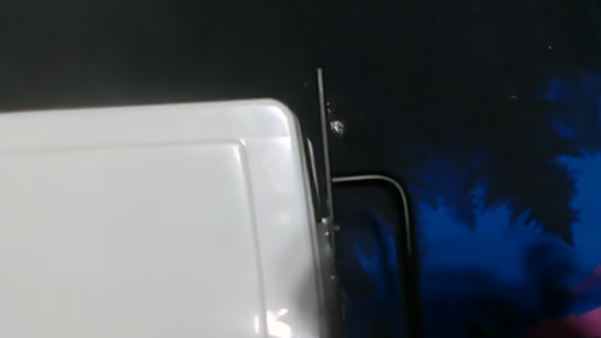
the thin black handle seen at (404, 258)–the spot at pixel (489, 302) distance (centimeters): 5.7
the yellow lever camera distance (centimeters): not found
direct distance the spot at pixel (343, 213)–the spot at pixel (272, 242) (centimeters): 20.0
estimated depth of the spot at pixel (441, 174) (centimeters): 36.7
